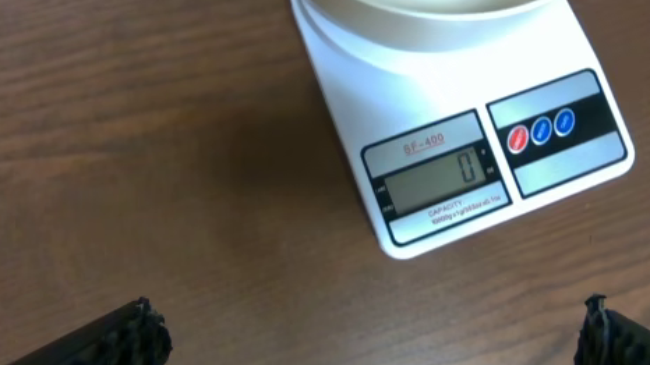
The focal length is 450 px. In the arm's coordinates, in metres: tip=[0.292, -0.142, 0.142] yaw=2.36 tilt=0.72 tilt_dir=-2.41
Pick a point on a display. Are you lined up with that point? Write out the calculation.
Display: at (445, 176)
Where the gripper would land, going straight down: (358, 312)
Error right in the image ≈ 0.043 m
Error up in the image ≈ 0.070 m
Image right, in the arm's axes = (cos(yaw), sin(yaw)) = (cos(2.36), sin(2.36)) = (-0.710, 0.704)
Image up, in the arm's axes = (-sin(yaw), cos(yaw)) = (-0.704, -0.710)
Move = error right × image right + error up × image up = 0.043 × (-0.710, 0.704) + 0.070 × (-0.704, -0.710) = (-0.080, -0.019) m
New position = tip + move = (0.292, -0.142) + (-0.080, -0.019) = (0.212, -0.161) m
Length of the move = √((-0.080)² + (-0.019)²) = 0.082 m
Lined up (within 0.02 m)? 0.082 ≥ 0.02, so no
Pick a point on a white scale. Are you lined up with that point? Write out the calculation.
White scale: at (481, 130)
Where the gripper would land, going straight down: (358, 312)
Error right in the image ≈ 0.063 m
Error up in the image ≈ 0.095 m
Image right, in the arm's axes = (cos(yaw), sin(yaw)) = (cos(2.36), sin(2.36)) = (-0.710, 0.704)
Image up, in the arm's axes = (-sin(yaw), cos(yaw)) = (-0.704, -0.710)
Move = error right × image right + error up × image up = 0.063 × (-0.710, 0.704) + 0.095 × (-0.704, -0.710) = (-0.112, -0.023) m
New position = tip + move = (0.292, -0.142) + (-0.112, -0.023) = (0.180, -0.165) m
Length of the move = √((-0.112)² + (-0.023)²) = 0.114 m
Lined up (within 0.02 m)? 0.114 ≥ 0.02, so no
